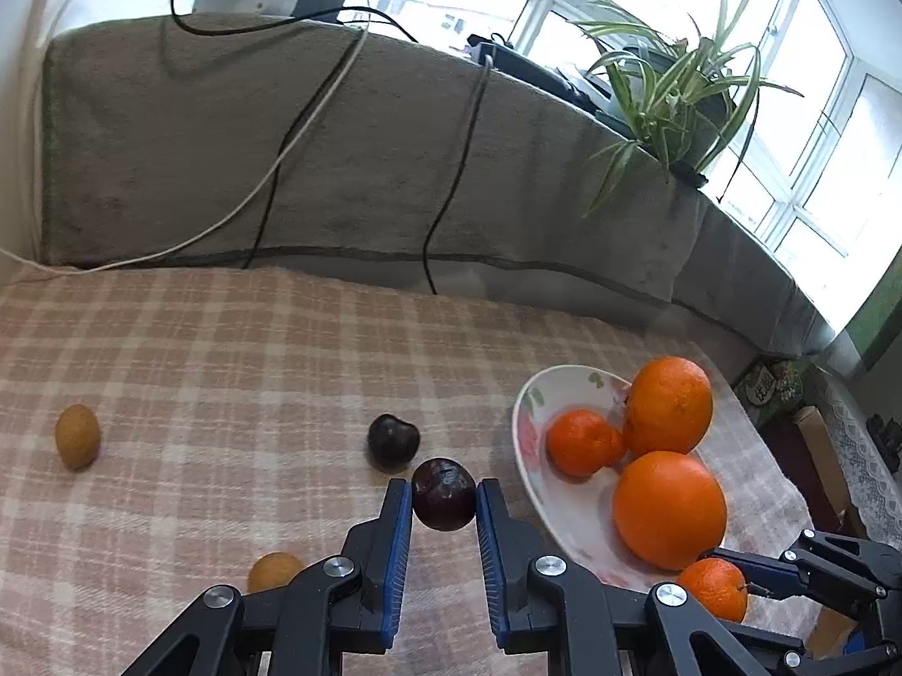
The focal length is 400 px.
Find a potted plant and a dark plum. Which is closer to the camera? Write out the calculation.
Potted plant: at (672, 92), depth: about 18.2 cm
Dark plum: at (442, 488), depth: about 12.1 cm
Depths: 12.1 < 18.2
Closer to the camera: dark plum
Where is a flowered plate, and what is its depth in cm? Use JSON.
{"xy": [572, 508], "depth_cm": 22.3}
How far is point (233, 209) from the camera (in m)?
0.253
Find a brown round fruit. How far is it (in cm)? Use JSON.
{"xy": [277, 567], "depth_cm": 13.6}
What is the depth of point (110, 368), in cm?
17.3
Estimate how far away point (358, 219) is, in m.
0.292
